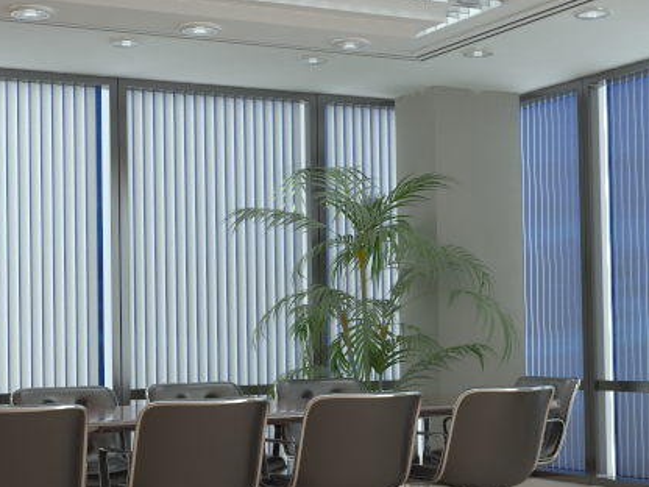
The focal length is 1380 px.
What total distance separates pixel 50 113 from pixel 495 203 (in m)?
3.44

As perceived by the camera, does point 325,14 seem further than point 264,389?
No

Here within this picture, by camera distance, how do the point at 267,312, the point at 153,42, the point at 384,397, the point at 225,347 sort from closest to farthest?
1. the point at 384,397
2. the point at 153,42
3. the point at 267,312
4. the point at 225,347

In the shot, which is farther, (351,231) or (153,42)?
(351,231)

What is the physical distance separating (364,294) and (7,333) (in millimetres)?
2538

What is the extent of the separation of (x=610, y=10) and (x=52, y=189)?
419 centimetres

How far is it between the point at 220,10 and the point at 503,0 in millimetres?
1663

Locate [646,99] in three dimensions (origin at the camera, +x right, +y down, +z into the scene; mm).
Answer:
(2319, -1036, 9866)

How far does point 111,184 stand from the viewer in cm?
1001

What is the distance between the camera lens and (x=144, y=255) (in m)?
10.2

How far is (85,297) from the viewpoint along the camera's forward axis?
9.98 metres

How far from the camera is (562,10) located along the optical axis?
26.7 feet

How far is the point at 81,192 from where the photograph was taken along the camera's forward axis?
32.9ft

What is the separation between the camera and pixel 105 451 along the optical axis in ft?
22.0

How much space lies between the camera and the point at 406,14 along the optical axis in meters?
7.88

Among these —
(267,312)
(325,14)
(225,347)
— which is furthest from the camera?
(225,347)

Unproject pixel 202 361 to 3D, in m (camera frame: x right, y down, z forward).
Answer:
(-0.92, 0.89, 10.34)

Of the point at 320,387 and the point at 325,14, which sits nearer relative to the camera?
the point at 325,14

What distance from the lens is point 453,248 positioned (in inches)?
404

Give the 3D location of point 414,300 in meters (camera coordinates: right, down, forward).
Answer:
(0.71, 0.45, 10.76)

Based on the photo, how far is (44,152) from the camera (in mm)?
9898

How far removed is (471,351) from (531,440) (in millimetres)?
2726

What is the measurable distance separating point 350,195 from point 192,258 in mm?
1446
